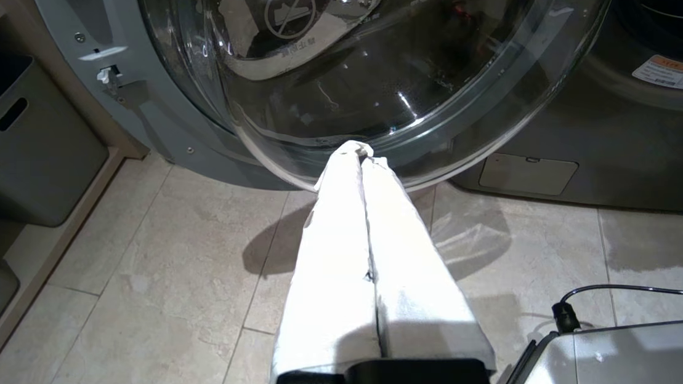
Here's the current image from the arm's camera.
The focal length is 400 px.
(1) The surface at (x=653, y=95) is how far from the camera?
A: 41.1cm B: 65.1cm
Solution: B
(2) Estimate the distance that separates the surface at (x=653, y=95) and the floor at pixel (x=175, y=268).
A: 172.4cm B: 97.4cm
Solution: B
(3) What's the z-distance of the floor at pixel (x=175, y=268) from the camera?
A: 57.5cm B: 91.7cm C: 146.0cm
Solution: B
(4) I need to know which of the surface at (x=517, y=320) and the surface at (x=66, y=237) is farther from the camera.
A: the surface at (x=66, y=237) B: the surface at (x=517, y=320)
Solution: A
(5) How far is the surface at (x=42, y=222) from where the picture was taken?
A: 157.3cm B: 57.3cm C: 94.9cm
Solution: C
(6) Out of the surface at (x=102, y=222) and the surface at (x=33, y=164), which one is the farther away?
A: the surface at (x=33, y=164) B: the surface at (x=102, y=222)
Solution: B
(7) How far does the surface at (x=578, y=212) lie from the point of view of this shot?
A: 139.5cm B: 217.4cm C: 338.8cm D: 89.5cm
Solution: D
